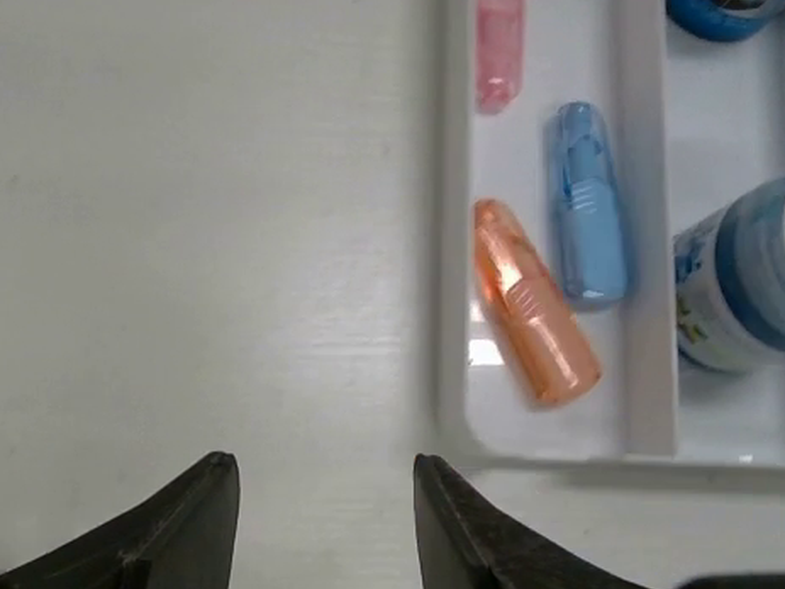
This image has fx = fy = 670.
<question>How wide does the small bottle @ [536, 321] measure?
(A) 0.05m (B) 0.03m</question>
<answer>B</answer>
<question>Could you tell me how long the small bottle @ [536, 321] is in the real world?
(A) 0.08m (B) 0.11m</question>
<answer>A</answer>
